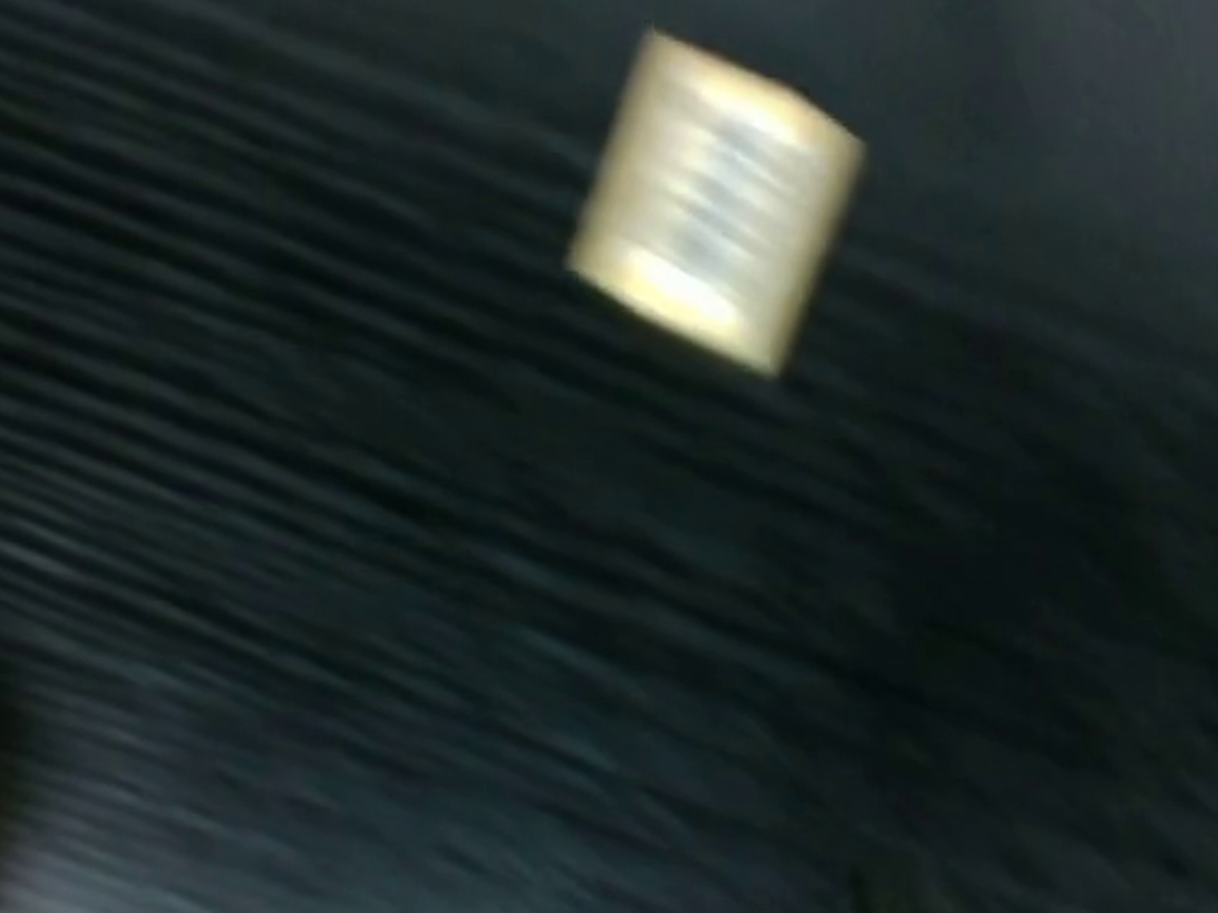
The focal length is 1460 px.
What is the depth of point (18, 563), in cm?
23.0
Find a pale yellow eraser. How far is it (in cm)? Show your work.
Location: (725, 185)
Opposite edges: (665, 326), (762, 78)
Apparent span = sqrt((762 - 665)^2 + (326 - 78)^2) = 266 px
True span: about 3.7 cm
Distance = focal length * true span / apparent span = 1460 * 3.7 / 266 = 20.3 cm
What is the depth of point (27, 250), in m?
0.225
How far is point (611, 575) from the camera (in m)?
0.222
